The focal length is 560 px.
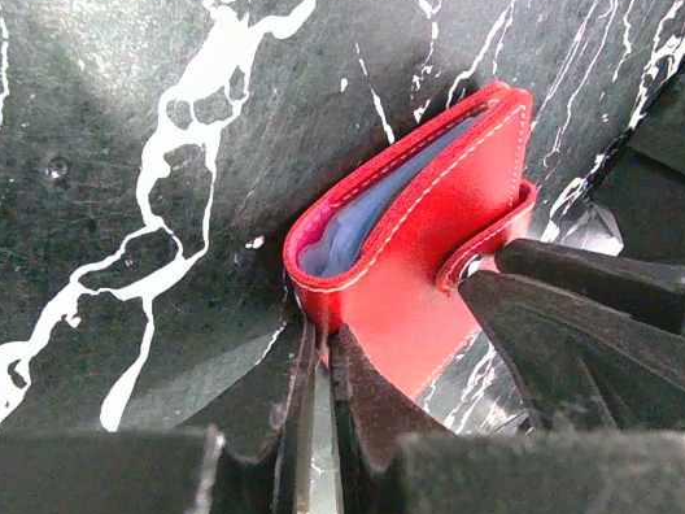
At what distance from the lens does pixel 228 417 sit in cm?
8.0

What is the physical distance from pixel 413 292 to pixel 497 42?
0.068 metres

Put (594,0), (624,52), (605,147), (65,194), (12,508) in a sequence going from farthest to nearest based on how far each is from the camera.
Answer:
(605,147), (624,52), (594,0), (65,194), (12,508)

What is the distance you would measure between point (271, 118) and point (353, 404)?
57mm

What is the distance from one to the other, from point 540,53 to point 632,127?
0.110m

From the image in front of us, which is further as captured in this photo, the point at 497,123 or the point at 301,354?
the point at 497,123

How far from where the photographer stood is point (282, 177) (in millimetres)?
120

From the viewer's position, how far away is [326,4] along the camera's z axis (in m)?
0.102

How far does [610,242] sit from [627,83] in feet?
0.438

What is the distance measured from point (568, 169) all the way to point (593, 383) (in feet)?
0.375

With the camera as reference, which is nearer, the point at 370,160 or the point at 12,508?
the point at 12,508

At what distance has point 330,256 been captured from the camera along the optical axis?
13.0 cm

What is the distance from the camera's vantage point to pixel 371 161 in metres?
0.135

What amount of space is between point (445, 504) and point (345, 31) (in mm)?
97

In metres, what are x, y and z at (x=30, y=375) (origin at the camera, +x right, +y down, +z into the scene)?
(-0.060, 0.023, 0.105)

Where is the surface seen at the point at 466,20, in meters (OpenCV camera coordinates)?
(0.029, -0.055, 0.131)

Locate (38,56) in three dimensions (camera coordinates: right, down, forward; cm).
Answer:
(-4.2, -2.7, 7.5)

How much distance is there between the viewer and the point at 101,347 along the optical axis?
4.47 inches

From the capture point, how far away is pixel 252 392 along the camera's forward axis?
0.297 ft

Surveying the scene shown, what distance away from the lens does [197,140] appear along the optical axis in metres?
0.101

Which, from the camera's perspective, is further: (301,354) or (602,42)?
(602,42)

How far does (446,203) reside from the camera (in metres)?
0.140

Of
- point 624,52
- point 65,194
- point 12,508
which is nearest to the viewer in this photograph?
point 12,508
